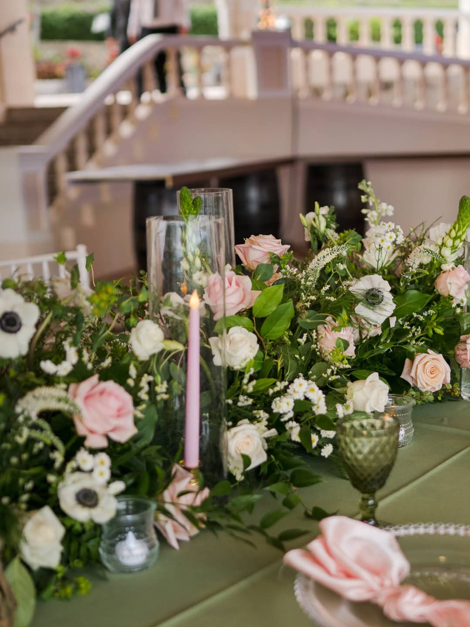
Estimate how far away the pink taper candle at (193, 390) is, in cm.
100.9
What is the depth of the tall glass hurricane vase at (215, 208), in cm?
160.6
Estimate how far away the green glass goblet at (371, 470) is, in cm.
100.6
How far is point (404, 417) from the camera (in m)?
1.438
